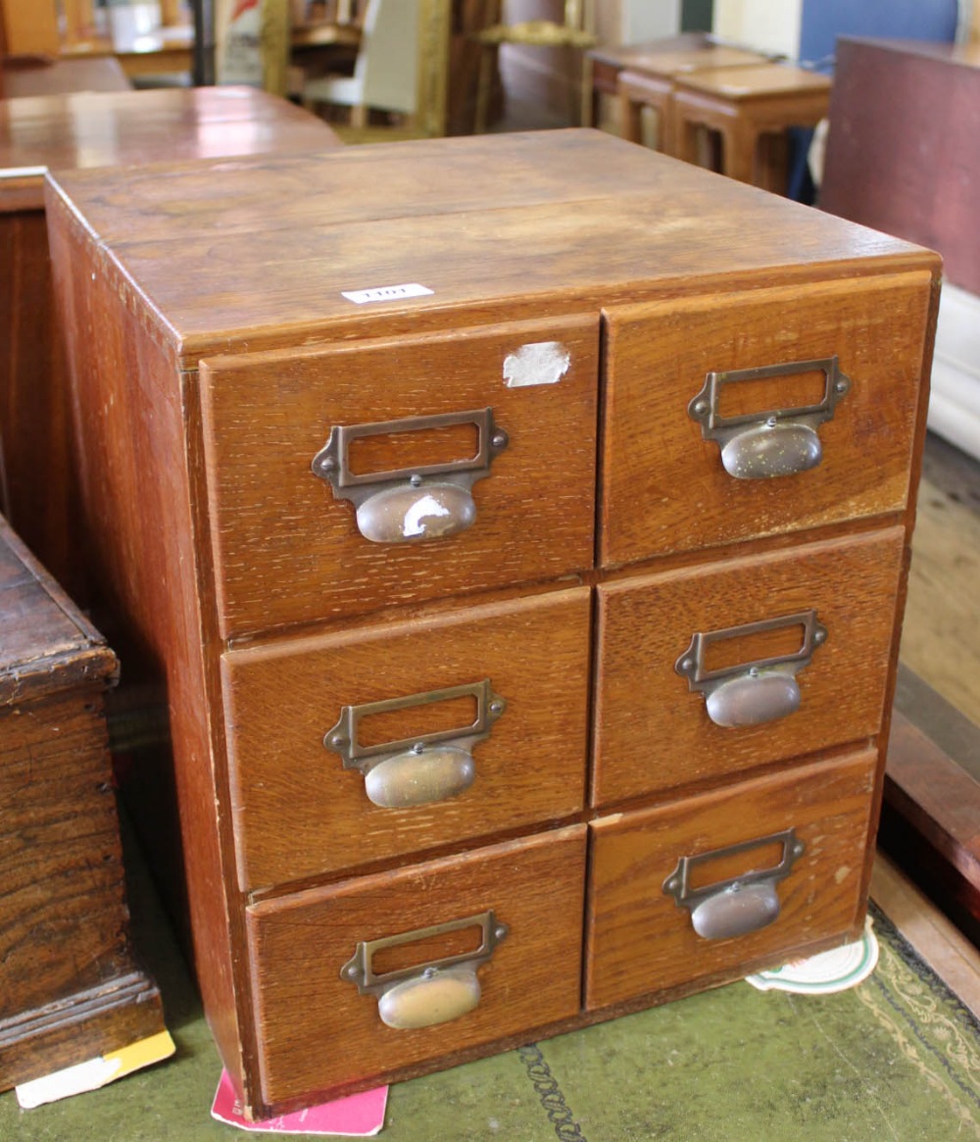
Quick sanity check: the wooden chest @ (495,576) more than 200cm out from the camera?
No.
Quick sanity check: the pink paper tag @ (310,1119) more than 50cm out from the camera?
Yes.
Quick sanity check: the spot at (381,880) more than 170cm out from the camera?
No.
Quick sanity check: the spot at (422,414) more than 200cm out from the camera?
No.
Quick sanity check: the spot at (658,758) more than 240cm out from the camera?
No.
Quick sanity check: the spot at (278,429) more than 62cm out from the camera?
Yes.
